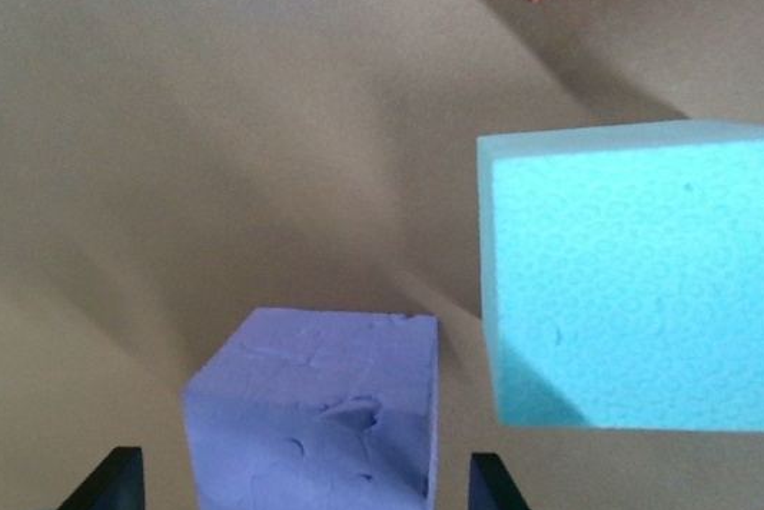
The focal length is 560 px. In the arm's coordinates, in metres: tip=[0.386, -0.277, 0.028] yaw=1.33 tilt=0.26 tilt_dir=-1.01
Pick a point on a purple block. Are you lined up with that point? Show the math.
Purple block: at (324, 453)
Going straight down, the gripper lands at: (307, 481)
Error right in the image ≈ 0.011 m
Error up in the image ≈ 0.024 m
Image right, in the arm's axes = (cos(yaw), sin(yaw)) = (cos(1.33), sin(1.33)) = (0.238, 0.971)
Image up, in the arm's axes = (-sin(yaw), cos(yaw)) = (-0.971, 0.238)
Move = error right × image right + error up × image up = 0.011 × (0.238, 0.971) + 0.024 × (-0.971, 0.238) = (-0.021, 0.016) m
Goal = tip + move = (0.386, -0.277) + (-0.021, 0.016) = (0.365, -0.261) m
Length of the move = √((-0.021)² + 0.016²) = 0.026 m
Lined up (within 0.02 m)? 0.026 ≥ 0.02, so no
